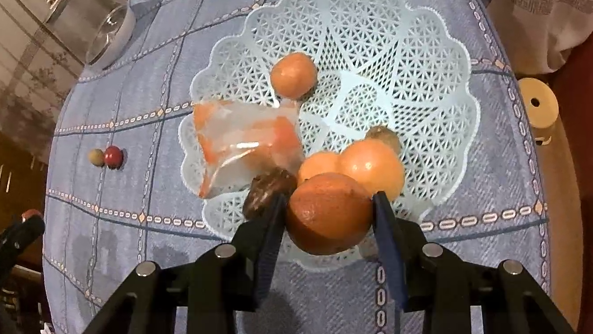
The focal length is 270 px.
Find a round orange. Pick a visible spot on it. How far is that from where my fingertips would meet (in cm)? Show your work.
Where the fingertips would meet: pixel (328, 206), depth: about 12.9 cm
Round orange: pixel (369, 161), depth: about 15.2 cm
Forward = object depth - fingertip depth = 15.2 - 12.9 = 2.3 cm
Right of the fingertips: about 2.3 cm
Down from the fingertips: about -1.9 cm
Distance = sqrt(forward^2 + right^2 + down^2) = sqrt(2.3^2 + 2.3^2 + (-1.9)^2) = 3.8 cm
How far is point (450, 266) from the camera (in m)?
0.069
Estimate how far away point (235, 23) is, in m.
0.312
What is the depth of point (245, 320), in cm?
17.3
